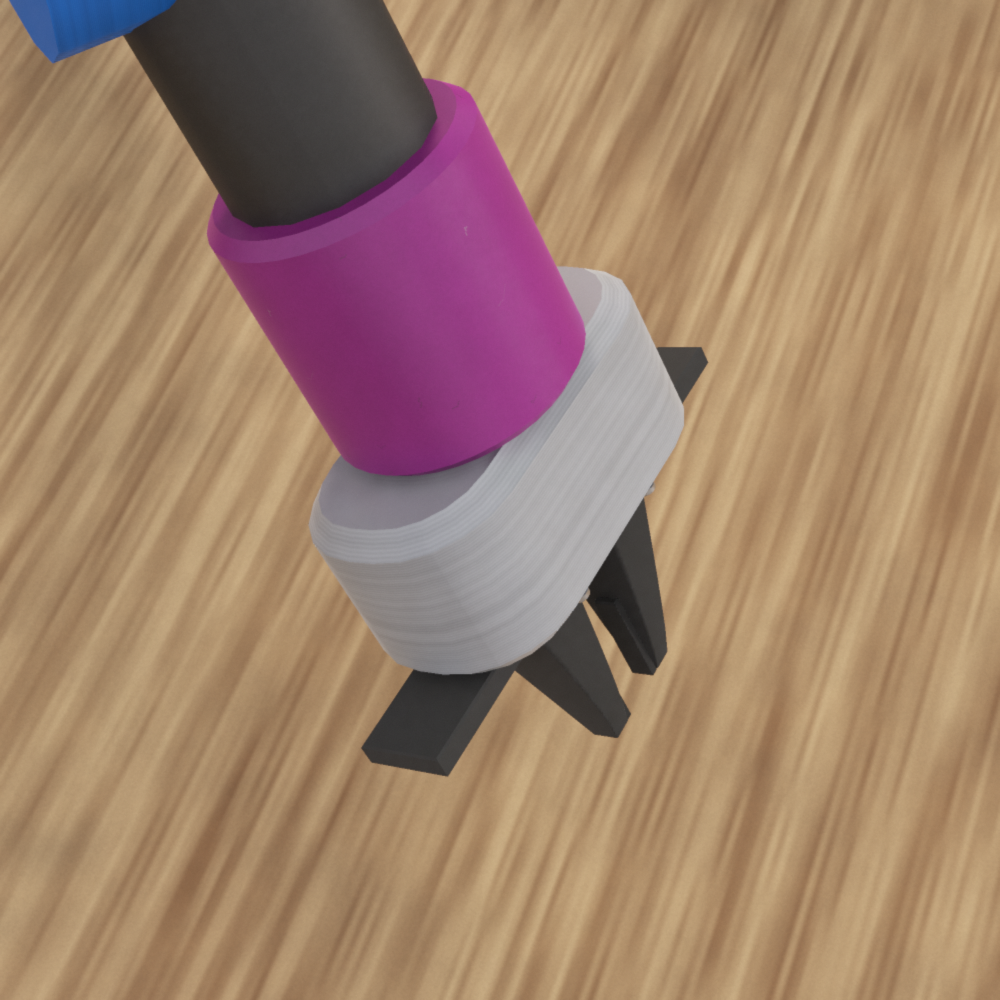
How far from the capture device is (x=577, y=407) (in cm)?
39.0

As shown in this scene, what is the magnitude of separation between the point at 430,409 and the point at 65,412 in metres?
0.261

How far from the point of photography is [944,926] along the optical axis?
514 millimetres

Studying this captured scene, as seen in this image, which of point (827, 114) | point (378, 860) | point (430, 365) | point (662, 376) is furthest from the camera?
point (827, 114)

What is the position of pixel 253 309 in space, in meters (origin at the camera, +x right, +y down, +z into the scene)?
(-0.050, -0.038, 0.368)

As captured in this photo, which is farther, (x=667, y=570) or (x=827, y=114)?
(x=827, y=114)

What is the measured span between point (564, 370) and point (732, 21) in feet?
1.126

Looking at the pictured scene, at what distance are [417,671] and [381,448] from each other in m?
0.058

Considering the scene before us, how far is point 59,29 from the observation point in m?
0.312

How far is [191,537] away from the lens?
0.573m

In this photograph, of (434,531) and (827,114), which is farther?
(827,114)

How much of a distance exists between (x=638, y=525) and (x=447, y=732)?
0.263 ft

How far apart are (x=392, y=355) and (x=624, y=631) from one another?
122mm

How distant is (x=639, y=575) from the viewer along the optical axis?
442 millimetres

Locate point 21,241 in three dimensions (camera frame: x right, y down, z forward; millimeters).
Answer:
(-165, -89, 628)

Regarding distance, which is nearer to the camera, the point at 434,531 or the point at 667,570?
the point at 434,531

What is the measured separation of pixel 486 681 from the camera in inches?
15.55

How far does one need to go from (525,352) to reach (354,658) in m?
0.205

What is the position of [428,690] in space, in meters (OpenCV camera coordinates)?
(-0.016, 0.042, 0.401)

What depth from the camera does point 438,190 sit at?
0.346 m

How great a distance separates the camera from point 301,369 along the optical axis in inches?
14.63

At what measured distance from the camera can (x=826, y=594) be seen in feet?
1.851

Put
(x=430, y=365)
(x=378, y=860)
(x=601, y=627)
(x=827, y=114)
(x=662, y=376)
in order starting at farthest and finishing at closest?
1. (x=827, y=114)
2. (x=601, y=627)
3. (x=378, y=860)
4. (x=662, y=376)
5. (x=430, y=365)
